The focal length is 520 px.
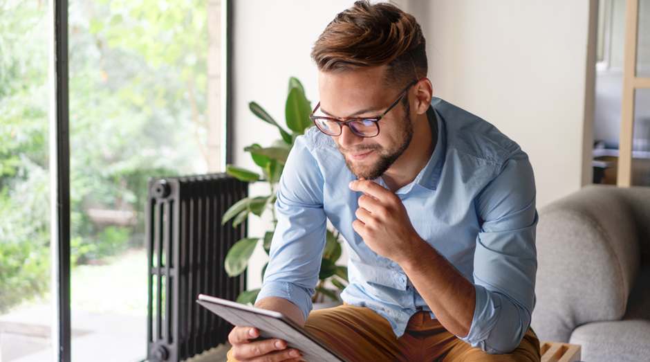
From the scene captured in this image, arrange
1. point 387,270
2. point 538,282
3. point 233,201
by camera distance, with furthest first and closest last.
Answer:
point 233,201 → point 538,282 → point 387,270

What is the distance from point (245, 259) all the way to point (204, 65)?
1339 mm

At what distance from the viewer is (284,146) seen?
207 cm

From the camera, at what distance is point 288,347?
98 cm

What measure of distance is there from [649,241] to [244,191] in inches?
70.8

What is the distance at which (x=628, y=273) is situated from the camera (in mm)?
1828

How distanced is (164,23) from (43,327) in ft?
5.77

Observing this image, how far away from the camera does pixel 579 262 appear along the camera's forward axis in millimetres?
1756

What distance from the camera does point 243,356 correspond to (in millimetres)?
989

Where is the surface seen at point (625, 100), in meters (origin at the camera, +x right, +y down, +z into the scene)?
(1.57, -0.42, 2.72)

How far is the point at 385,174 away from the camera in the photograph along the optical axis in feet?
4.16

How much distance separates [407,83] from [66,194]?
52.5 inches

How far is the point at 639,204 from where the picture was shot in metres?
2.23

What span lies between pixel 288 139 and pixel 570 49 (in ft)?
4.92

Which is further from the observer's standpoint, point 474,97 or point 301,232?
point 474,97

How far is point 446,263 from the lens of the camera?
100 centimetres

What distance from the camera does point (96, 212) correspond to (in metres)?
3.34

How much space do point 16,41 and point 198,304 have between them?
3.98 ft

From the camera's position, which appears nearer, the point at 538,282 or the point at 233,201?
the point at 538,282

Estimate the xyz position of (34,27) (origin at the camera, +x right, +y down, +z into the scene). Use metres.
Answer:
(-1.04, -0.55, 1.86)

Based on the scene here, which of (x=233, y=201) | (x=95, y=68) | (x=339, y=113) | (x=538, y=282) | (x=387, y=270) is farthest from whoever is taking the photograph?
(x=95, y=68)

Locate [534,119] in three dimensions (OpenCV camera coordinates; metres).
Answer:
(1.06, -0.31, 2.65)

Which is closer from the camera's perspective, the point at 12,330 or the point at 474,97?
the point at 12,330
